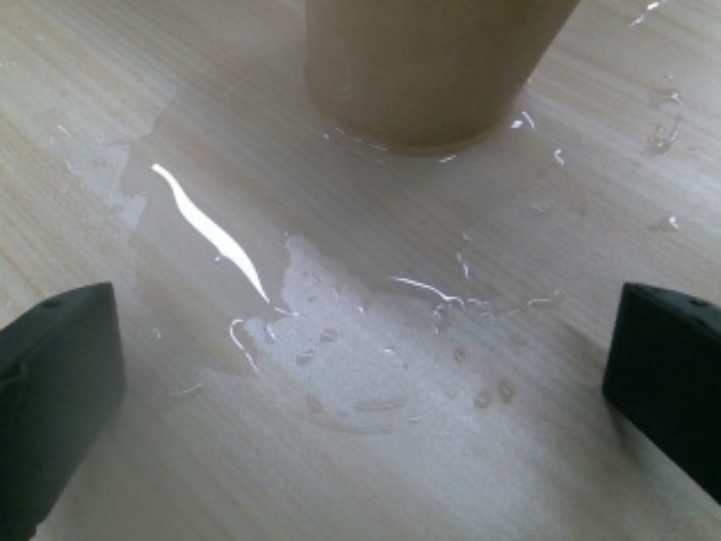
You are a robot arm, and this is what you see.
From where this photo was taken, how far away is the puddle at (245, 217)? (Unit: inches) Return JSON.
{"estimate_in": 4.4}
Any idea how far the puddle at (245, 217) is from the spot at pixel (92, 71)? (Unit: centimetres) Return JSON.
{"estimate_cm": 6.6}
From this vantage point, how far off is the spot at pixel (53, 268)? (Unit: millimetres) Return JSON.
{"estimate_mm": 103}
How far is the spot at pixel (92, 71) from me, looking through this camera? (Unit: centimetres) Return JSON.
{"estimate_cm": 13.0}
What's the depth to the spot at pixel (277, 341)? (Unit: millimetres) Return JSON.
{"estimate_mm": 100}
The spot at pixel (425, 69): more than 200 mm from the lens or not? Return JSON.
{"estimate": false}
